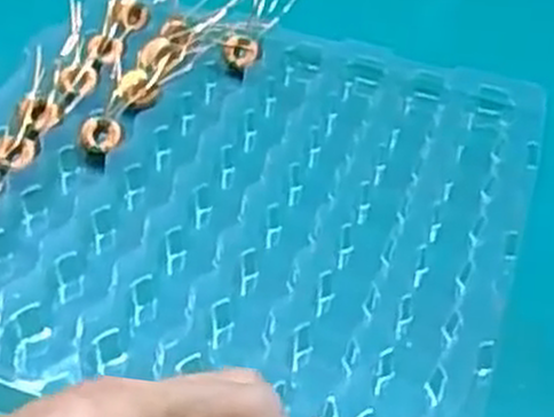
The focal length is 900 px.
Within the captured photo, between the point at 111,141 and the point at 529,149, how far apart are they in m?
0.220

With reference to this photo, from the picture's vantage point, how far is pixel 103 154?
0.468 meters

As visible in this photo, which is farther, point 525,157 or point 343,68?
point 343,68

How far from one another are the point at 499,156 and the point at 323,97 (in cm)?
10.2

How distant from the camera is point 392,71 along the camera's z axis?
52.7cm

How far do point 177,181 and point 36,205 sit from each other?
2.75 inches

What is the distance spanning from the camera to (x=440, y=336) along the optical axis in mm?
400

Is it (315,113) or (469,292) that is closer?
(469,292)

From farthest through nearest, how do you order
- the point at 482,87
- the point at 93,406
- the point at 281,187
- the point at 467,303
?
1. the point at 482,87
2. the point at 281,187
3. the point at 467,303
4. the point at 93,406

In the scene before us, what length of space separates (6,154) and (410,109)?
223 millimetres

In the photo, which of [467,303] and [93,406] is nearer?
[93,406]

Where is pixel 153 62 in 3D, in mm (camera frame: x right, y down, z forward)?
(-70, -83, 513)

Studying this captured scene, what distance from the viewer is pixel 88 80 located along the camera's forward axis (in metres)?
0.499

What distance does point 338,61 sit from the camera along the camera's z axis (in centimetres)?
53.5

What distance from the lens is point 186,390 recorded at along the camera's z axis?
0.277 m

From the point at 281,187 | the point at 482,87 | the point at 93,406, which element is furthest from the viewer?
the point at 482,87

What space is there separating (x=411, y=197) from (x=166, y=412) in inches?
8.66

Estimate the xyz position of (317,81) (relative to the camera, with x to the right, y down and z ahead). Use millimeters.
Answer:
(24, -74, 523)

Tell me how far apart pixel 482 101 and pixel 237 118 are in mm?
143

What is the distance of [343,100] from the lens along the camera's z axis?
20.72 inches

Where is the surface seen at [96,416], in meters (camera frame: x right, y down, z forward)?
(-0.051, 0.059, 0.263)

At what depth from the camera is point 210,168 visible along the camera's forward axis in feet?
1.516

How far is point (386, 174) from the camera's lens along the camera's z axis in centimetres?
48.2
